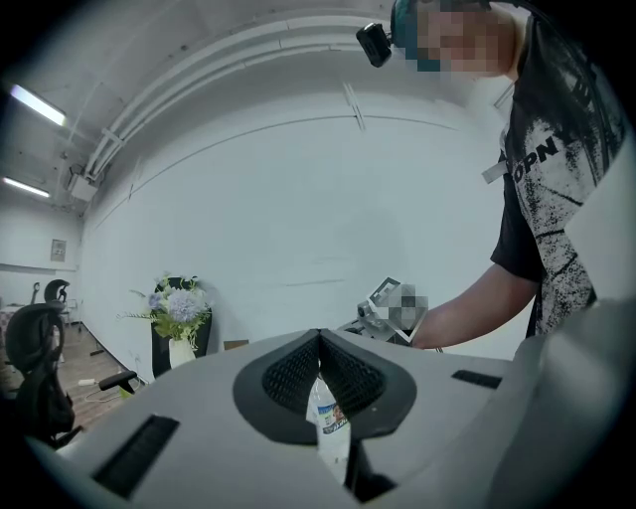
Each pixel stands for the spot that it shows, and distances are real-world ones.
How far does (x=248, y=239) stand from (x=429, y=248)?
3.338ft

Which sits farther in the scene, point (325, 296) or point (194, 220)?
point (194, 220)

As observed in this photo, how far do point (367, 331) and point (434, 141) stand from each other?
1.363 meters

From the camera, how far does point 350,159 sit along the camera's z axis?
79.2 centimetres

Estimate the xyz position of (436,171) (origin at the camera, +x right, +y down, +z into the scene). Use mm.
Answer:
(787, -564, 760)

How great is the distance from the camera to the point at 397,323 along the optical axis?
0.610 ft

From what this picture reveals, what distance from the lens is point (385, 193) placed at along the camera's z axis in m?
0.766

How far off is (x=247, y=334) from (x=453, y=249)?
130.3cm

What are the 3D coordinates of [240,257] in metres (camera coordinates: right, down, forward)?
(-0.429, 0.007, 0.789)

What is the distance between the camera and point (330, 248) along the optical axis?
763 millimetres

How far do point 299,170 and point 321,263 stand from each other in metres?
0.558

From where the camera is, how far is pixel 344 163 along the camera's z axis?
792mm

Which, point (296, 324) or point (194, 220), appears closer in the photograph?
point (296, 324)

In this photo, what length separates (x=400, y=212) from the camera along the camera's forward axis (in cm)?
75.4

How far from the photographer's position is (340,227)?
76.8 cm

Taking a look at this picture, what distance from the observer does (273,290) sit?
765mm

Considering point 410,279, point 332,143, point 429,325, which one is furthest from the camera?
point 332,143
